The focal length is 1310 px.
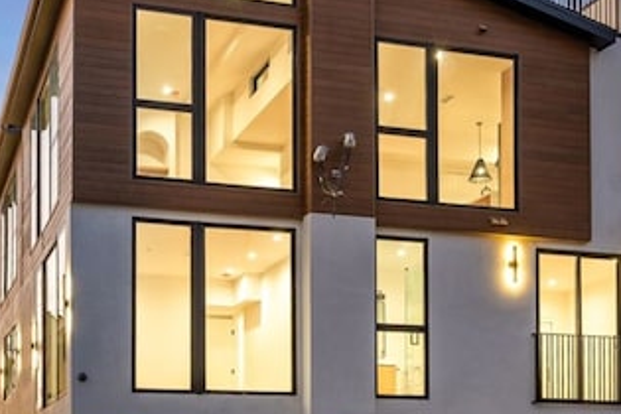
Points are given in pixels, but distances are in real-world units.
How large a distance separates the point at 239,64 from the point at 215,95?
74 centimetres

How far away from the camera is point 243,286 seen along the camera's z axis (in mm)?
20213

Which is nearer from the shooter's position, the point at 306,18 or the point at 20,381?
the point at 306,18

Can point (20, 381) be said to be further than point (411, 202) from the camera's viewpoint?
Yes

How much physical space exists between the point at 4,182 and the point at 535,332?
17.3m

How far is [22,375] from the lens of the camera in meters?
27.6

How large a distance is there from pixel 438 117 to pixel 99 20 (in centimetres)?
574

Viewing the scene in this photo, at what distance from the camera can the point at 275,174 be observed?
2055cm

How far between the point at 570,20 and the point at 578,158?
7.76 feet

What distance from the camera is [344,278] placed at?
20.2 meters

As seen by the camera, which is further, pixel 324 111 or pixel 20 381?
pixel 20 381

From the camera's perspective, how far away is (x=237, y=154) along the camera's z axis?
67.2 feet

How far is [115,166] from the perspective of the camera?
64.3 ft

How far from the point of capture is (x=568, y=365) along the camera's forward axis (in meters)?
21.9

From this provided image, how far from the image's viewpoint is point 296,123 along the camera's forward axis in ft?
67.8

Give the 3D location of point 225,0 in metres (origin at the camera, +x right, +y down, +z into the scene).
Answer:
(-1.31, -3.20, 20.57)

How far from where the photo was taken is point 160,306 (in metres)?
19.8

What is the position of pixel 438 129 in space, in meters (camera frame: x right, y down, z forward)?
(2.13, -1.29, 21.68)

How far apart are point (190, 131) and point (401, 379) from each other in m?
5.18

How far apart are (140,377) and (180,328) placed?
0.94m

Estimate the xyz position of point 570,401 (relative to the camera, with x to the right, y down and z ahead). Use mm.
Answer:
(4377, 3268, 21702)
